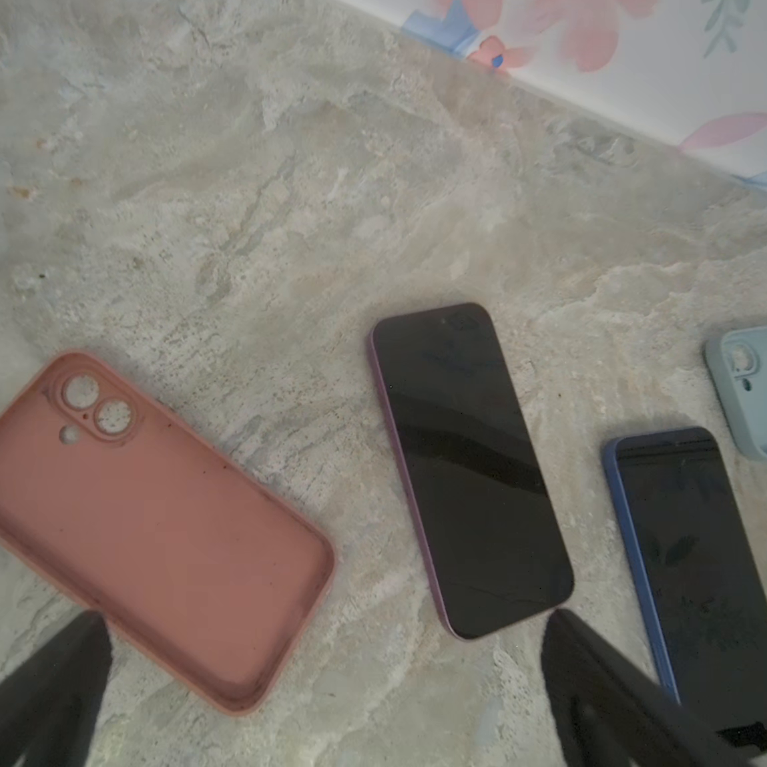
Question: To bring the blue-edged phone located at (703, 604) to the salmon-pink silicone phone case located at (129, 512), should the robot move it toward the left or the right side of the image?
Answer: left

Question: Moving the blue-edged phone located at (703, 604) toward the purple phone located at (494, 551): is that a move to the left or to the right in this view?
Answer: left

